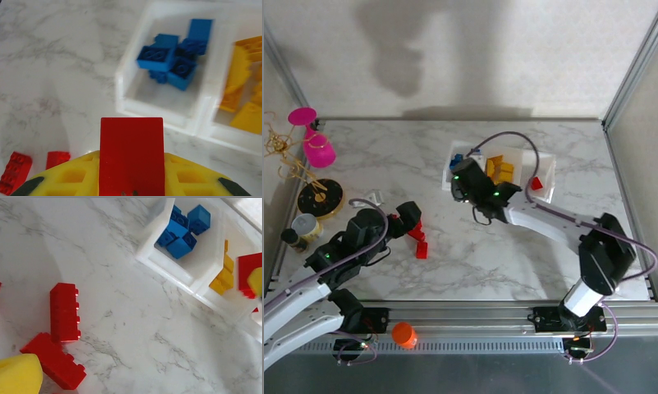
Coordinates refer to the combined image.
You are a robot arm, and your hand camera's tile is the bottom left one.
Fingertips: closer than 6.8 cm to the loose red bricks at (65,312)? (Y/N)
N
